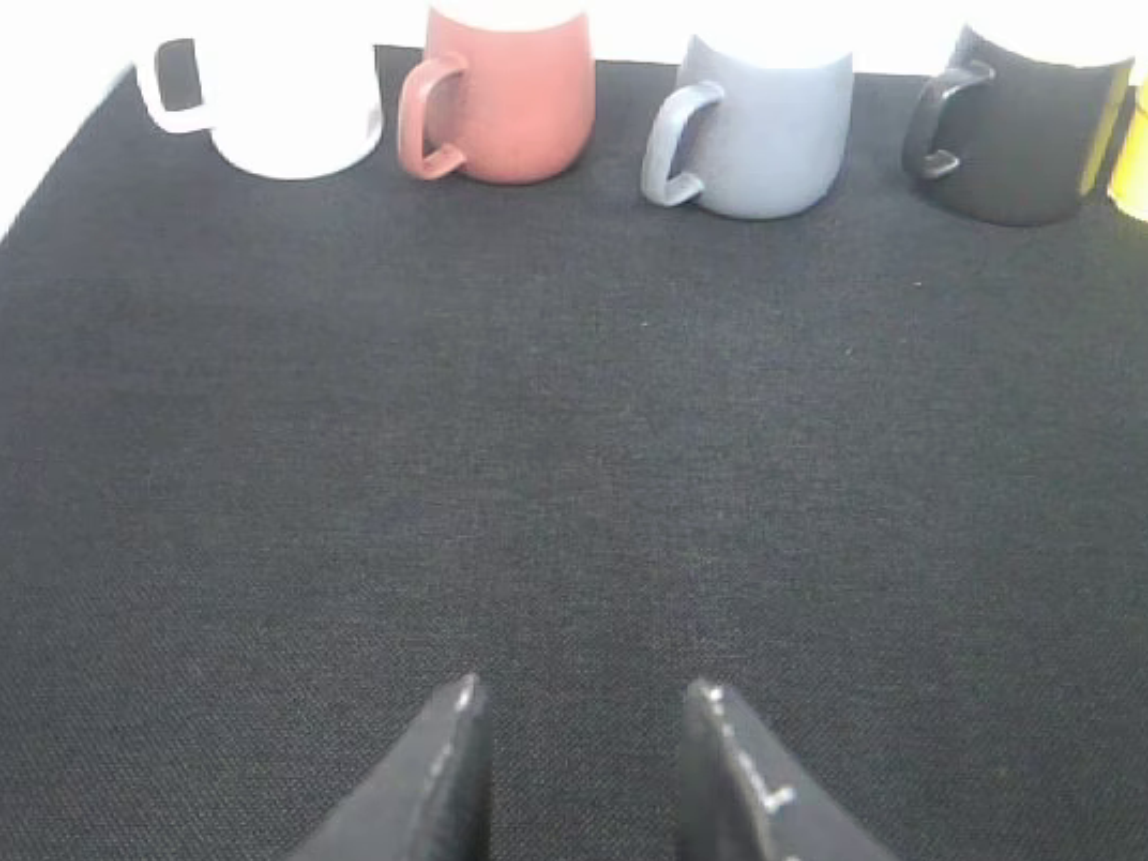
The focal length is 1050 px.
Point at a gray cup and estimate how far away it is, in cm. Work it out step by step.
Pixel: (763, 148)
Endpoints: (737, 217), (755, 64)
Size in pixels = √((755 − 737)² + (217 − 64)²) = 154 px
Physical size ≈ 7.1 cm
Distance = focal length × physical size / size in pixels = 1050 × 7.1 / 154 = 48.4 cm
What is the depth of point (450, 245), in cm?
50.6
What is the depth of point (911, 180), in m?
0.564
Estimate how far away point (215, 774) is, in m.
0.305
